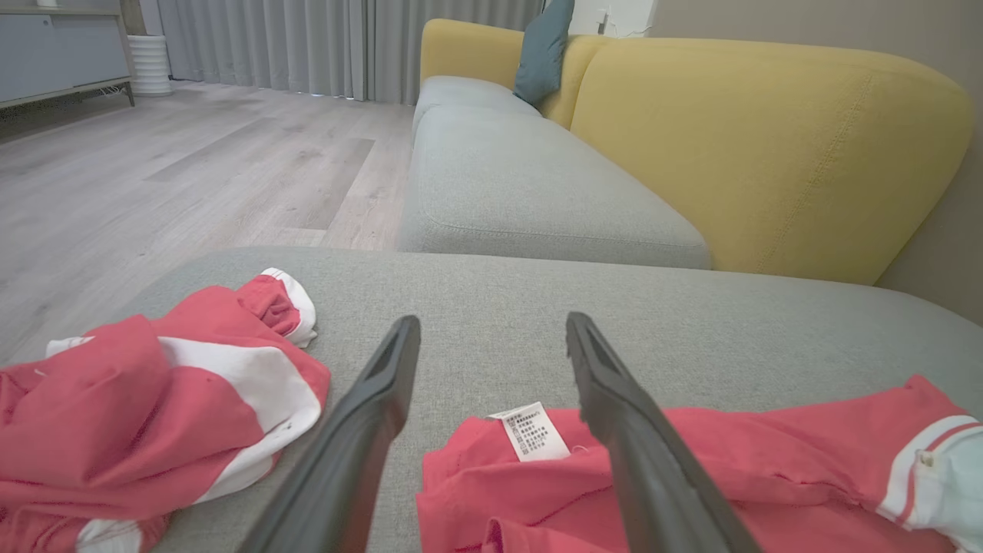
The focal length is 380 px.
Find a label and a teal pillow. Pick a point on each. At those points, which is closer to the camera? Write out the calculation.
Label: pixel (537, 444), depth ≈ 19.8 cm
Teal pillow: pixel (544, 41), depth ≈ 165.3 cm
Depths: 19.8 < 165.3
Closer: label
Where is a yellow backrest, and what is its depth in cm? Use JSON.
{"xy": [796, 143], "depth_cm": 58.1}
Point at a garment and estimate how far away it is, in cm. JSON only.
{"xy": [151, 419], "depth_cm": 15.8}
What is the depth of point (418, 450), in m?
0.21
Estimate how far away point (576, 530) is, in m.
0.18
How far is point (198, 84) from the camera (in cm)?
295.8
